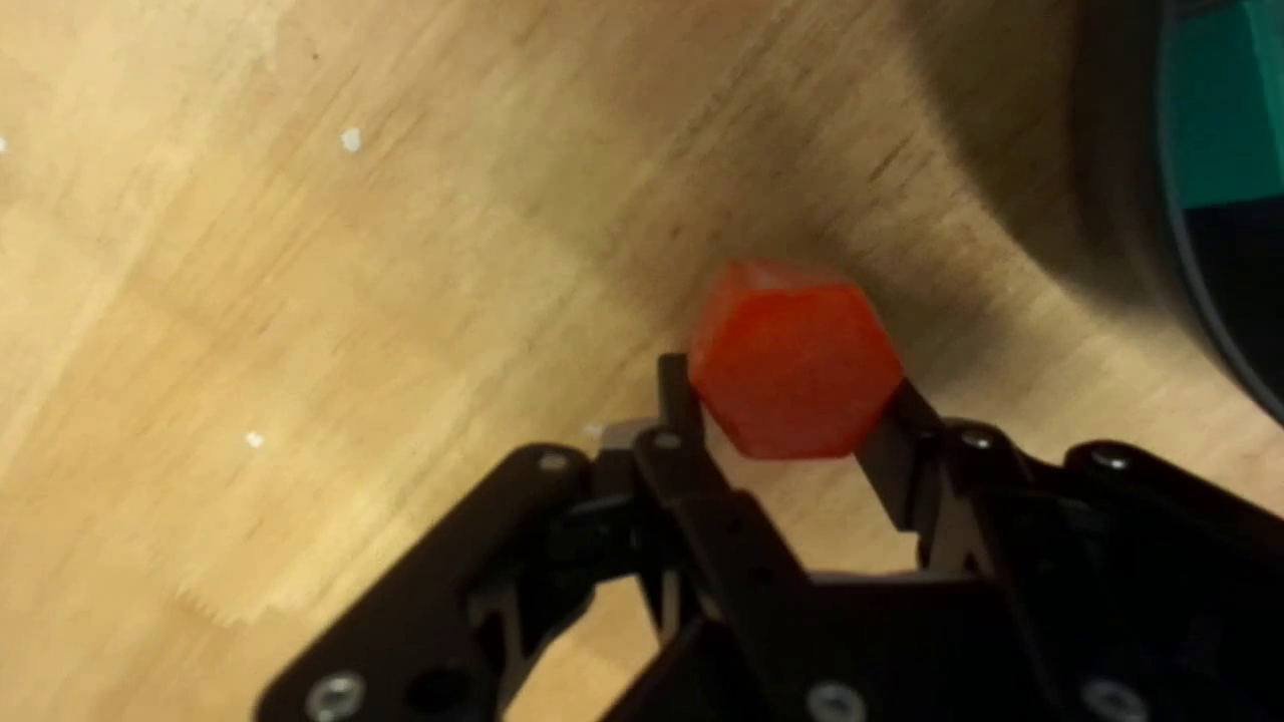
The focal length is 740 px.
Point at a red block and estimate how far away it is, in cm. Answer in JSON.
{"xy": [798, 361], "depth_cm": 14.2}
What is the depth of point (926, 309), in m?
0.171
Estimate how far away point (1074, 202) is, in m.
0.161
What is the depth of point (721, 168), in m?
0.162
